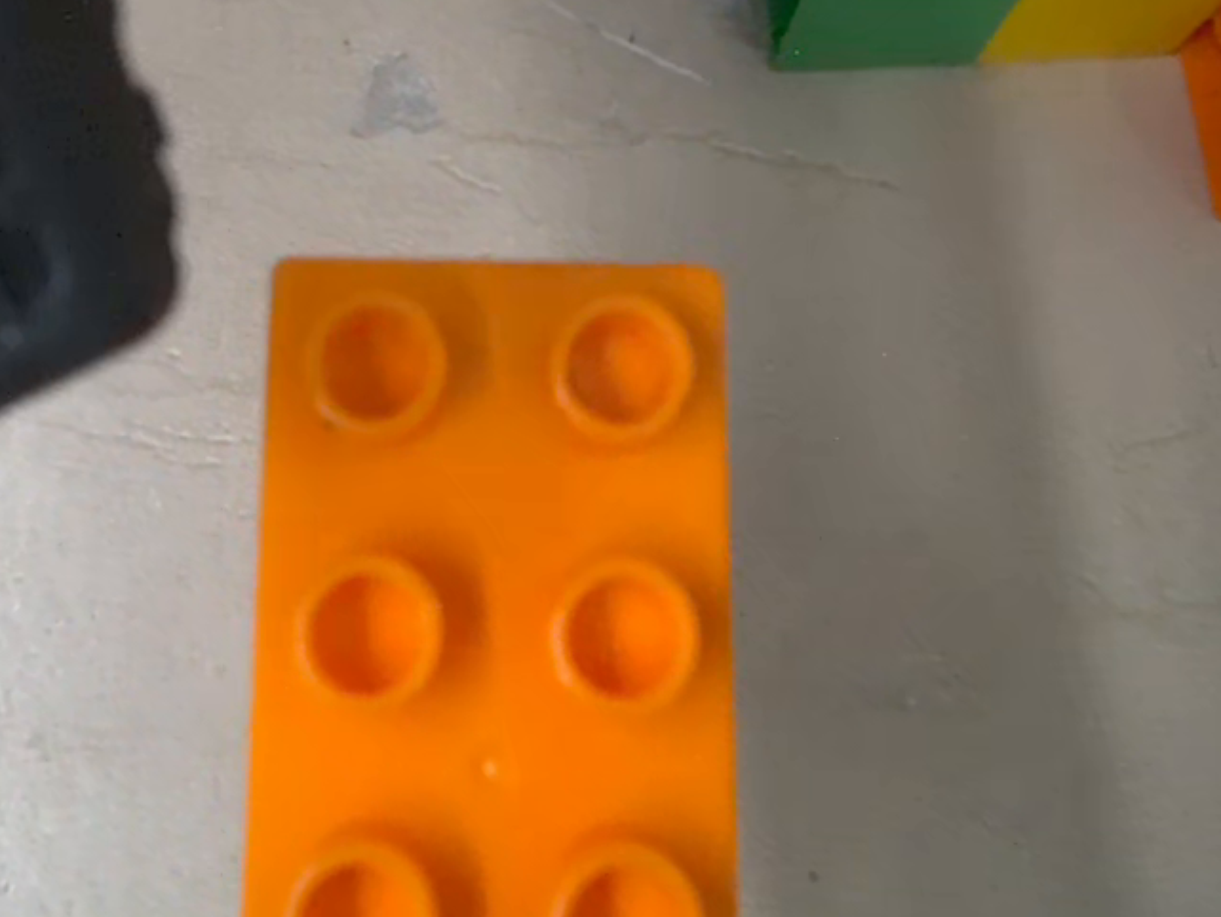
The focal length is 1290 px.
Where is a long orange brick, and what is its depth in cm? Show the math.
Pixel: (487, 687)
Opposite edges: (248, 808), (737, 814)
Span in pixels = sqrt((737 - 248)^2 + (814 - 808)^2) = 489 px
Actual span ≈ 3.3 cm
Distance from the camera = focal length * actual span / span in pixels = 1290 * 3.3 / 489 = 8.7 cm
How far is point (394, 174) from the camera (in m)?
0.242
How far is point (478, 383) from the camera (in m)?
0.094
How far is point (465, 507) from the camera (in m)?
0.091
